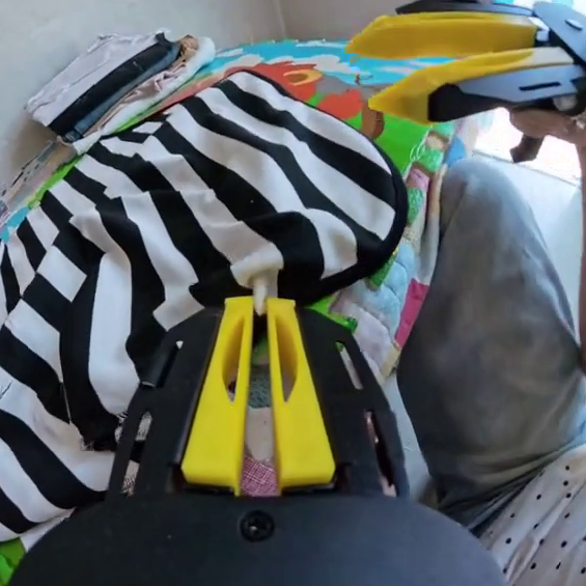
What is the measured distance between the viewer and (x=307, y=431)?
0.07 m

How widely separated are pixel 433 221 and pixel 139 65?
0.74 m

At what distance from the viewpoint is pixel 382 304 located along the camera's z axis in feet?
0.86

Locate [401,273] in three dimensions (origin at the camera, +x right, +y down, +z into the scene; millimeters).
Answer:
(108, -19, 279)

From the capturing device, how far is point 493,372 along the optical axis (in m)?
0.31

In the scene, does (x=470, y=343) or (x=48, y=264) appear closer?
(x=48, y=264)

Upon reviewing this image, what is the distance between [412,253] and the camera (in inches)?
11.67

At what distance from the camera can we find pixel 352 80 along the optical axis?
44.8 cm

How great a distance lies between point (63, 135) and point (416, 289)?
0.79m

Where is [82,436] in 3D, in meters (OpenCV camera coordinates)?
(-0.183, 0.128, 0.196)

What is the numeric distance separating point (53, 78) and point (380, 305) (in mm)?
1169

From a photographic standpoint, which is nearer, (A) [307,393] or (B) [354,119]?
(A) [307,393]

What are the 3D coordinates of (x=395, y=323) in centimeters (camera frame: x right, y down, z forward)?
(10.6, 3.1, 29.2)

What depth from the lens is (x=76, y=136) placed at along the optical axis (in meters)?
0.52

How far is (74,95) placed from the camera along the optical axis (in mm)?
465

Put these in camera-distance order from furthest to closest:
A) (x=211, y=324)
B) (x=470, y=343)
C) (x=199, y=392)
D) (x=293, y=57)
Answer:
(x=293, y=57), (x=470, y=343), (x=211, y=324), (x=199, y=392)

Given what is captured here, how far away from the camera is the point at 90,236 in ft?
0.91

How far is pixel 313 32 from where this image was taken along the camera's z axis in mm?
1333

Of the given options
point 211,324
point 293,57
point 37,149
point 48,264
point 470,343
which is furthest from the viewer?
point 37,149

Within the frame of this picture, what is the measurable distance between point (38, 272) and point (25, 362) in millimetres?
106

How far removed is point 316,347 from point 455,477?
0.40 metres

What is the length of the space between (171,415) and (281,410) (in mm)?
29

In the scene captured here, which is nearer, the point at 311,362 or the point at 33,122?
the point at 311,362
